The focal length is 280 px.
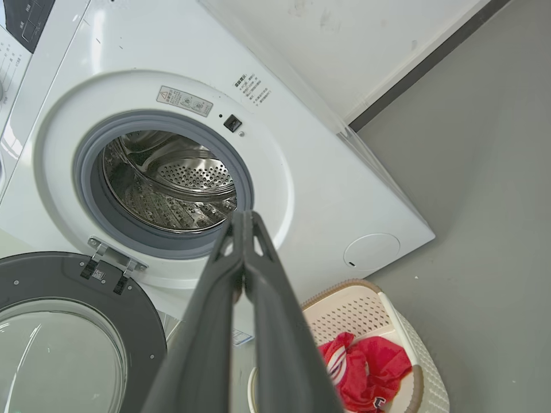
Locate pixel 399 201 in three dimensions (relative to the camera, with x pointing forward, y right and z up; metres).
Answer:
(0.548, 0.224, 0.010)

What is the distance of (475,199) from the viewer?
632mm

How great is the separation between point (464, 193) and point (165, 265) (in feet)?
2.251

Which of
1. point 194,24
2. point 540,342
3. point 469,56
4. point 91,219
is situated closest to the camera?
point 194,24

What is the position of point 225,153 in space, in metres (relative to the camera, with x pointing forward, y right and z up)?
(0.479, -0.086, 0.091)

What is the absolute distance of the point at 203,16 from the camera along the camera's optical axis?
13.58 inches

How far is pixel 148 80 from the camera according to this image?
39.8cm

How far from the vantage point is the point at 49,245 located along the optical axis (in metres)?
0.558

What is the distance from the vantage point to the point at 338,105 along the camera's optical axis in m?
1.022

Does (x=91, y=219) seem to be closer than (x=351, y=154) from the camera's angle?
No

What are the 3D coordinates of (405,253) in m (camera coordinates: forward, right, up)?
(0.635, 0.272, -0.100)

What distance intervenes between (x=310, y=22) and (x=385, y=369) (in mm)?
923

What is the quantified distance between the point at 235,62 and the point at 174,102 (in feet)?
0.381

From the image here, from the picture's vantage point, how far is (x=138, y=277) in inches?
25.38

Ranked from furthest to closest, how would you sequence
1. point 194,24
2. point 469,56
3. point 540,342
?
point 469,56 > point 540,342 > point 194,24

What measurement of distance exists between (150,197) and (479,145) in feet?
2.917

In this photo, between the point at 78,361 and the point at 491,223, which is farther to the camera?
the point at 491,223

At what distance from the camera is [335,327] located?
0.609 meters

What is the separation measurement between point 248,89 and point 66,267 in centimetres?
49.1

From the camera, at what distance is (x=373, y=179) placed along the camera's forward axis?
512 mm

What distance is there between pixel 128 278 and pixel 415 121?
90.2cm

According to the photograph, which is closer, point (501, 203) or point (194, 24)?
point (194, 24)

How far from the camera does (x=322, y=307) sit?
0.589 meters
